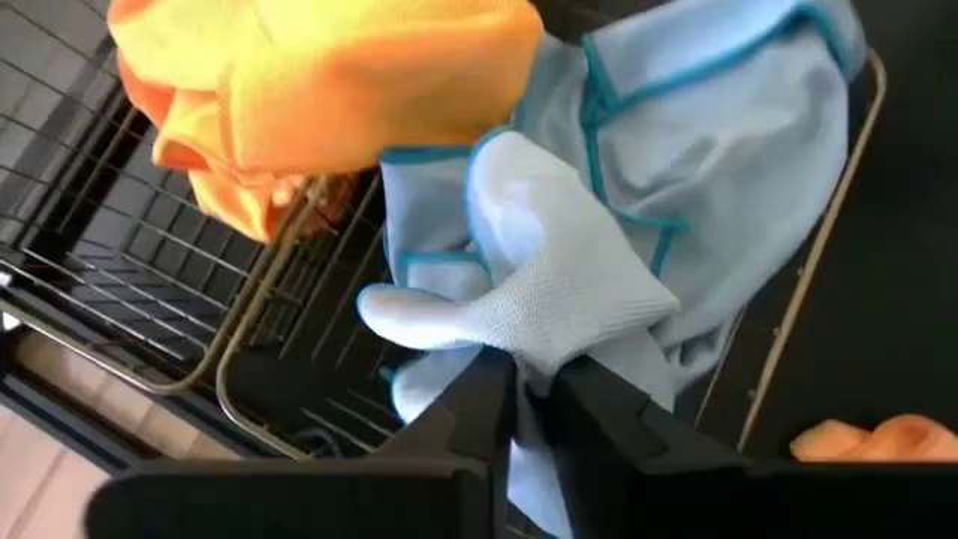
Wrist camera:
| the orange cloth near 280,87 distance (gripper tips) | 17.9 centimeters |
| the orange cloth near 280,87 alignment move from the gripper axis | left 10.2 centimeters, up 6.0 centimeters |
